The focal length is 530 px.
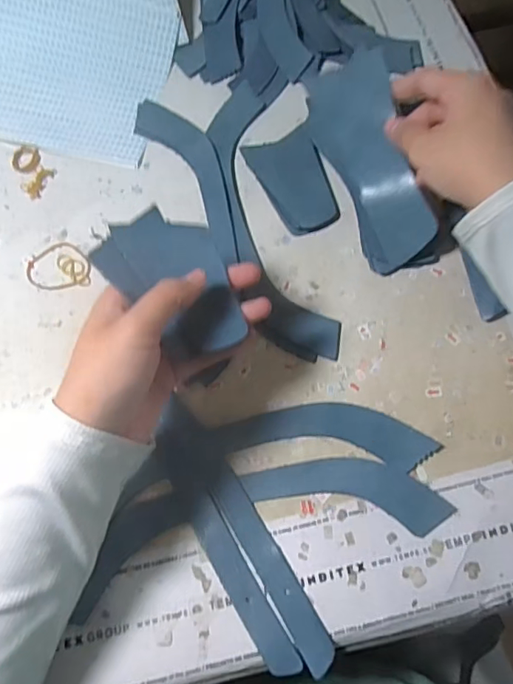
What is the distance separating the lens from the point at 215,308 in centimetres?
29.6

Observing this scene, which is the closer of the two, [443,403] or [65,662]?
[65,662]

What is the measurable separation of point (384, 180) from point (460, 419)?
169 millimetres

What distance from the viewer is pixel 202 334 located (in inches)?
11.23

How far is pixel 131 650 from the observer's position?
0.300 m

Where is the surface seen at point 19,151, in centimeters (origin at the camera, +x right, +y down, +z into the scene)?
(-19.3, -15.6, 42.9)

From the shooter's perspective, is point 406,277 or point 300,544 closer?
point 300,544

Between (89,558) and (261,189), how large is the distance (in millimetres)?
287

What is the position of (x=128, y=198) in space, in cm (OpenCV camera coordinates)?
(-10.1, -11.3, 41.5)

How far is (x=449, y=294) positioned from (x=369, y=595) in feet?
0.676

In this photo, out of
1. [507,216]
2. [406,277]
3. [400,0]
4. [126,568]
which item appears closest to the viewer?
[507,216]

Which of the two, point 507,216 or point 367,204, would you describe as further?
point 367,204

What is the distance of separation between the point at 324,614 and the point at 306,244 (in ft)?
0.817

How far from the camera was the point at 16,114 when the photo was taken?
43.8cm

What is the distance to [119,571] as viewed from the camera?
1.029 ft

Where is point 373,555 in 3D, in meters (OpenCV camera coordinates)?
(0.070, 0.128, 0.315)

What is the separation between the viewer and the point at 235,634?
11.83 inches

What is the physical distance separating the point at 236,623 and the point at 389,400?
0.543 feet

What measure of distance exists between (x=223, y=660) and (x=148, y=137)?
383mm

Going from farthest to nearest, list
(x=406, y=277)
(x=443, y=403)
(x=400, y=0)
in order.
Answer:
(x=400, y=0)
(x=406, y=277)
(x=443, y=403)

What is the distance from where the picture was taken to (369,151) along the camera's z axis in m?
0.367

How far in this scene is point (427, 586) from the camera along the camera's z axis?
0.308m

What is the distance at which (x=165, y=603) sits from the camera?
0.308m
